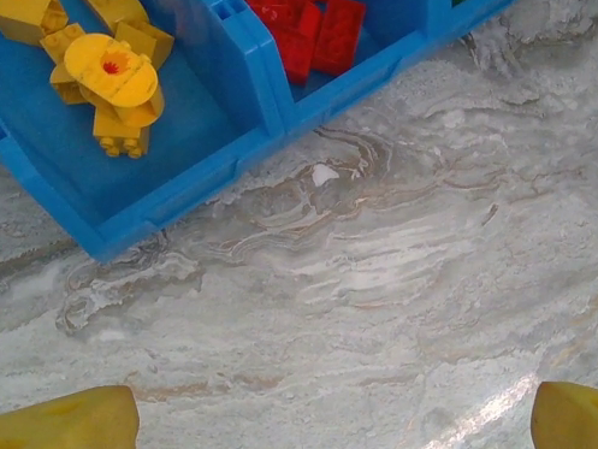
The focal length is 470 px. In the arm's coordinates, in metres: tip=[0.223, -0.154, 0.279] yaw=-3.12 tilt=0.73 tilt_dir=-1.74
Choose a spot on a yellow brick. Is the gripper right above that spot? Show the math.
Yellow brick: pixel (27, 12)
Where the gripper would land: (270, 376)
Error right in the image ≈ -0.189 m
Error up in the image ≈ 0.255 m
Image right, in the arm's axes = (cos(yaw), sin(yaw)) = (cos(-3.12), sin(-3.12)) = (-1.000, -0.022)
Image up, in the arm's axes = (-sin(yaw), cos(yaw)) = (0.022, -1.000)
Move = error right × image right + error up × image up = -0.189 × (-1.000, -0.022) + 0.255 × (0.022, -1.000) = (0.195, -0.251) m
New position = tip + move = (0.223, -0.154) + (0.195, -0.251) = (0.418, -0.405) m
Length of the move = √(0.195² + (-0.251)²) = 0.318 m
Lined up (within 0.02 m)? 0.318 ≥ 0.02, so no
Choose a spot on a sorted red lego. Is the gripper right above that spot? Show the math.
Sorted red lego: pixel (335, 51)
Where the gripper would land: (270, 376)
Error right in the image ≈ 0.044 m
Error up in the image ≈ 0.261 m
Image right, in the arm's axes = (cos(yaw), sin(yaw)) = (cos(-3.12), sin(-3.12)) = (-1.000, -0.022)
Image up, in the arm's axes = (-sin(yaw), cos(yaw)) = (0.022, -1.000)
Move = error right × image right + error up × image up = 0.044 × (-1.000, -0.022) + 0.261 × (0.022, -1.000) = (-0.038, -0.262) m
New position = tip + move = (0.223, -0.154) + (-0.038, -0.262) = (0.185, -0.416) m
Length of the move = √((-0.038)² + (-0.262)²) = 0.265 m
Lined up (within 0.02 m)? 0.265 ≥ 0.02, so no
